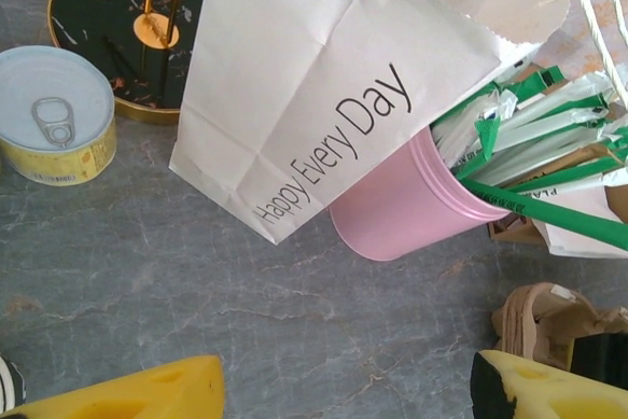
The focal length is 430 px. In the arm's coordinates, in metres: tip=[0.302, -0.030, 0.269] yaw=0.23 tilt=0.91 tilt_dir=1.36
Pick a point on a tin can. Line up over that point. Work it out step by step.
Tin can: at (54, 113)
Where the gripper would land: (179, 371)
Gap right in the picture ~ -0.102 m
Gap up in the picture ~ 0.154 m
Picture right, in the arm's axes = (cos(yaw), sin(yaw)) = (cos(0.23), sin(0.23)) = (0.974, 0.228)
Picture up, in the arm's axes = (-sin(yaw), cos(yaw)) = (-0.228, 0.974)
Move = gap right * picture right + gap up * picture up = -0.102 * (0.974, 0.228) + 0.154 * (-0.228, 0.974) = (-0.134, 0.127) m
Target = tip + move = (0.302, -0.030) + (-0.134, 0.127) = (0.168, 0.097) m
Distance to move = sqrt((-0.134)**2 + 0.127**2) = 0.185 m
Lined up before the move (within 0.02 m)? 0.185 >= 0.02, so no
